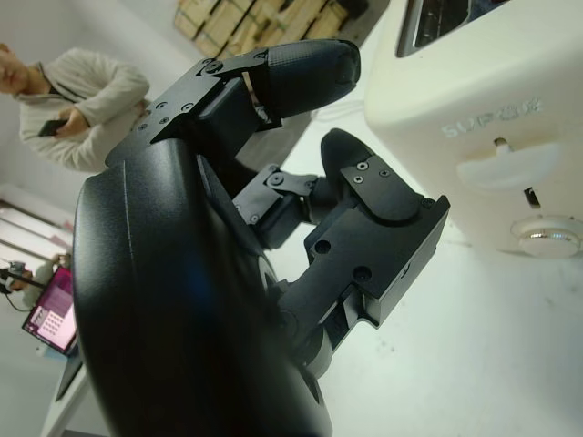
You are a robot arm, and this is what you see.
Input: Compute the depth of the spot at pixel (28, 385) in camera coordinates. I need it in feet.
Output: around 4 ft
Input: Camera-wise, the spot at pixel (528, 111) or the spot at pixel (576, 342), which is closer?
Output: the spot at pixel (528, 111)
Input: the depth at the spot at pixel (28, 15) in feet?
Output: around 7 ft
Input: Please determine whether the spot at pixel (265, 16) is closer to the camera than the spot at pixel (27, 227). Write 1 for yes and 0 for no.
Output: 1
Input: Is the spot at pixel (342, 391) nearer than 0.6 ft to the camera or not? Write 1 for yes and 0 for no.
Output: 0
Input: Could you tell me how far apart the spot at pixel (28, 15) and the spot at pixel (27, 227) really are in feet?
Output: around 6 ft
